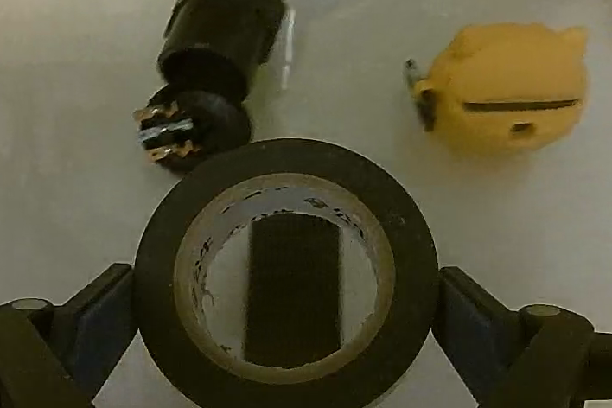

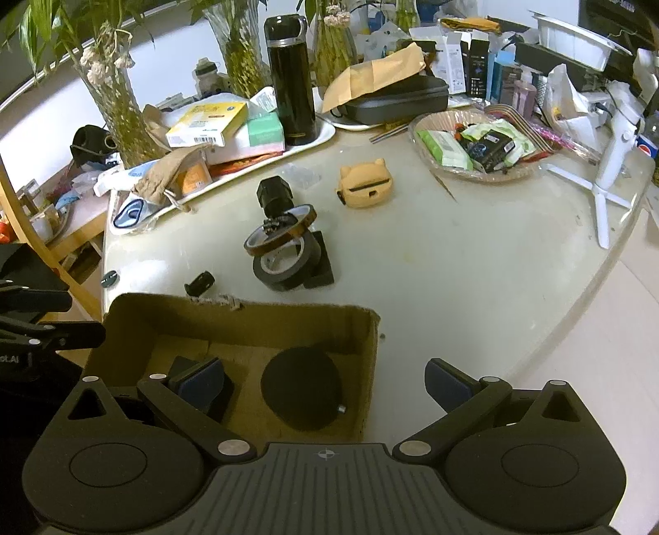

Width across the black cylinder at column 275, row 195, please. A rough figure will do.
4 centimeters
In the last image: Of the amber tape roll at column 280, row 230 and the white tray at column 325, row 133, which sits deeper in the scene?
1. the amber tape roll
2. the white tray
2. the white tray
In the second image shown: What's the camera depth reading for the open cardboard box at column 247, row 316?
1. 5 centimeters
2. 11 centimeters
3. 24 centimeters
3. 24 centimeters
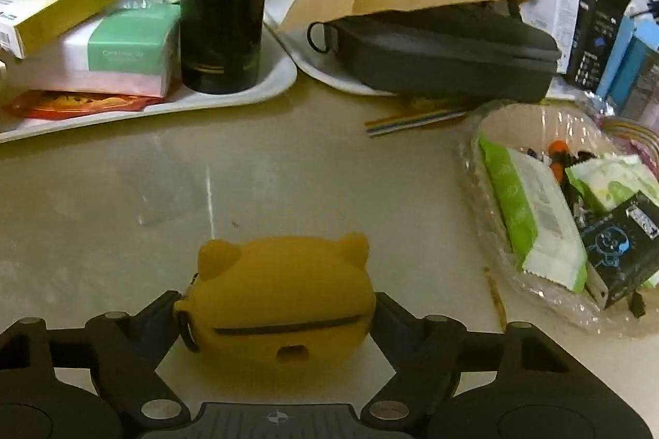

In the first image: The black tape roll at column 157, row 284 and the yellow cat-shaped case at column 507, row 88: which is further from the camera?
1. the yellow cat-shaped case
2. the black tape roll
1. the yellow cat-shaped case
